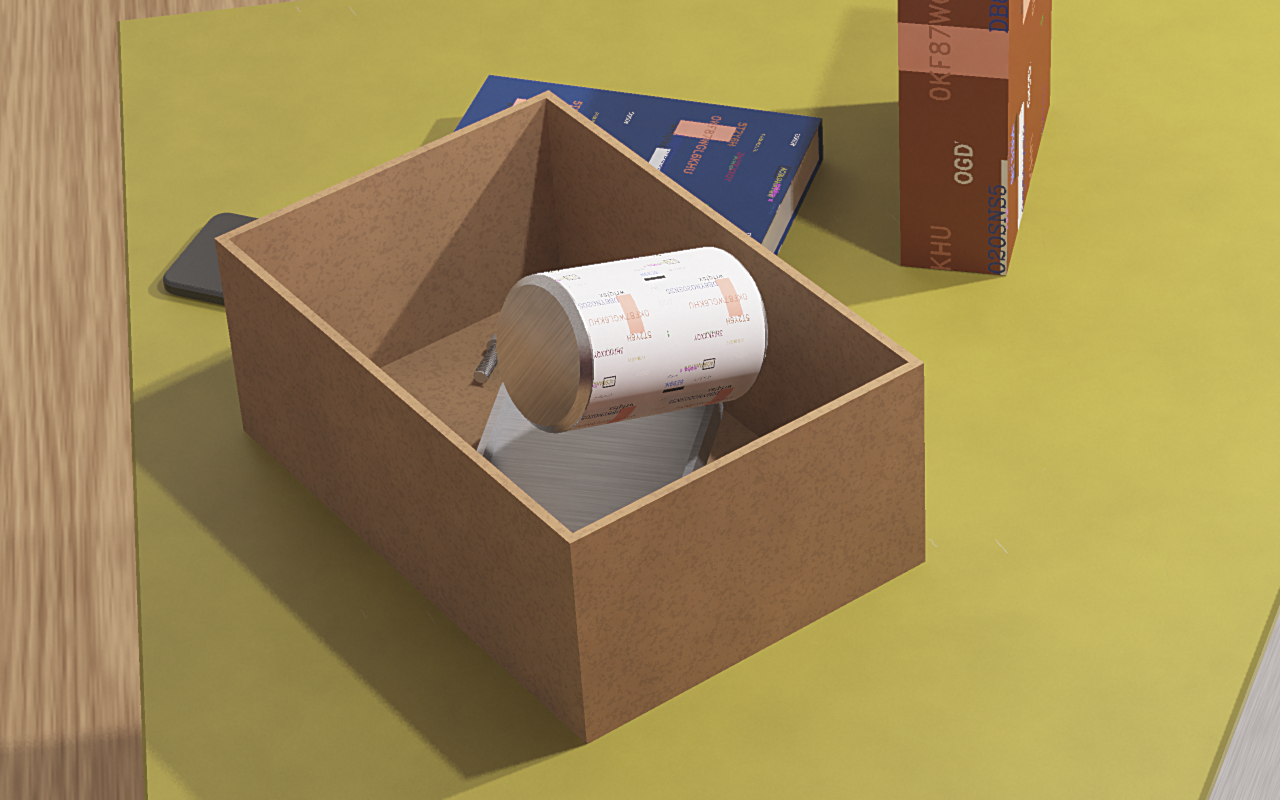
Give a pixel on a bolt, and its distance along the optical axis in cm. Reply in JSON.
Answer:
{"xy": [487, 362], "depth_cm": 191.1}

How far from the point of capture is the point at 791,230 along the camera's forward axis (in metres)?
2.009

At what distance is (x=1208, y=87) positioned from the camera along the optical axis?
6.880ft

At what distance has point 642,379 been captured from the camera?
1.713m

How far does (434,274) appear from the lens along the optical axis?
75.54 inches

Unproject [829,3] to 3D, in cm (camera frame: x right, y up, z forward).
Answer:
(11.1, 23.2, 218.7)

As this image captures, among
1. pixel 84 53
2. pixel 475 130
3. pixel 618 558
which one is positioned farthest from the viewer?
pixel 84 53

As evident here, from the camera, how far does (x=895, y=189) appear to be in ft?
6.675

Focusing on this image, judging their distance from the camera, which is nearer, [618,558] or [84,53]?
[618,558]

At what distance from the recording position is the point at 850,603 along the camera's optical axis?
5.800 ft

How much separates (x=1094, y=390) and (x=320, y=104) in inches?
19.94

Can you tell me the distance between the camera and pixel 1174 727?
5.543 feet

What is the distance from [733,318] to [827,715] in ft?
0.623

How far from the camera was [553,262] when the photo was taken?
1.967 metres

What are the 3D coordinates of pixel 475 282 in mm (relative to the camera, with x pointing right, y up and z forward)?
(-85, 61, 1939)

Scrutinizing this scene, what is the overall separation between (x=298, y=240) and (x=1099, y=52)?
20.80 inches

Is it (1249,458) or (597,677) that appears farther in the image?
(1249,458)

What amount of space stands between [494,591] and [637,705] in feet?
0.276
